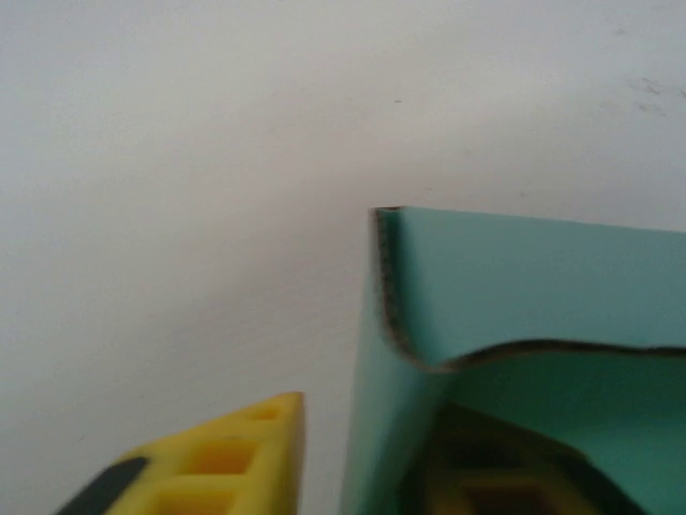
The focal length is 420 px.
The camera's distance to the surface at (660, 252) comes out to 148 millimeters.
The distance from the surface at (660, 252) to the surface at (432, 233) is 81 millimeters.
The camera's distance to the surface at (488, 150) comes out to 186 millimeters.
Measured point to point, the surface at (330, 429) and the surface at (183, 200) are 108 millimeters apart.
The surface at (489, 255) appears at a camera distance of 142 millimeters.
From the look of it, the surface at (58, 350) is 144 millimeters from the camera.
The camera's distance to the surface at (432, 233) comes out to 152 millimeters.
